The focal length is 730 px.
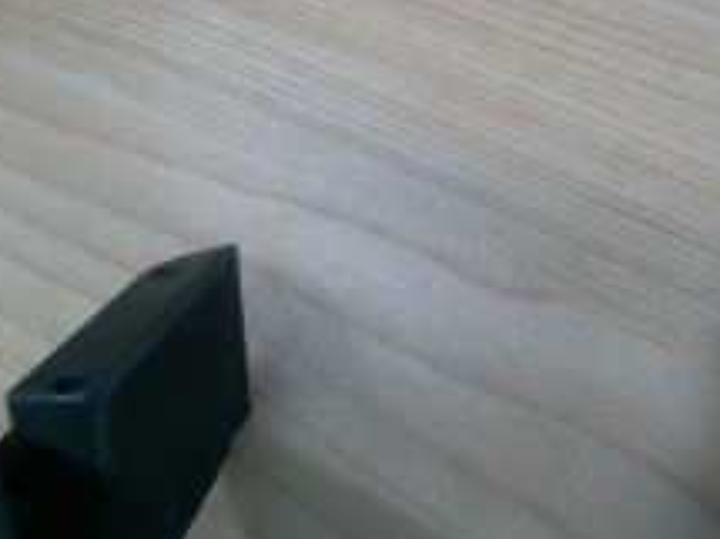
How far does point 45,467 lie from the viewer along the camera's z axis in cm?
6.6

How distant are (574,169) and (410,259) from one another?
0.104ft

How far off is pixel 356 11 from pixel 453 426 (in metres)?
0.082

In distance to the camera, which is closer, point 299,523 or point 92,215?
point 299,523

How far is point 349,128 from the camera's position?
126 mm

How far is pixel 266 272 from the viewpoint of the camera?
0.375 feet

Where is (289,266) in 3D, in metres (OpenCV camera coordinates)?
(-0.010, -0.001, 0.114)

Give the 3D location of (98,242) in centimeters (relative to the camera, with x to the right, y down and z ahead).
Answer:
(-4.1, -0.4, 12.0)

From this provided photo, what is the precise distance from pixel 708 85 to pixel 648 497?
7.4 cm

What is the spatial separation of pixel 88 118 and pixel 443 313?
7.2cm

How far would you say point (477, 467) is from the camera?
97mm

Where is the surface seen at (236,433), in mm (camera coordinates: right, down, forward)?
(-17, 22, 102)

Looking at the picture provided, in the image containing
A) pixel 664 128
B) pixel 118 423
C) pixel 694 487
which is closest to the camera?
pixel 118 423

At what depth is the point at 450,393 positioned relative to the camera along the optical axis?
0.334 feet

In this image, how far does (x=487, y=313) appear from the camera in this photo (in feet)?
0.351

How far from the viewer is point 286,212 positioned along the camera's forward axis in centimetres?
11.9

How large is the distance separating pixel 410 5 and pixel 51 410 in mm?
103

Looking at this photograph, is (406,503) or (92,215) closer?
(406,503)

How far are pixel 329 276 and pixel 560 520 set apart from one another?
4.8 cm

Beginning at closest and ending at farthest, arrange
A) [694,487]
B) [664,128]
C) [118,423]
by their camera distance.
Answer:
[118,423], [694,487], [664,128]

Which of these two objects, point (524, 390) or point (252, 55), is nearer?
point (524, 390)

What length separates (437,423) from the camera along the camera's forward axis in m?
0.100

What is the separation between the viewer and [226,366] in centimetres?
8.6
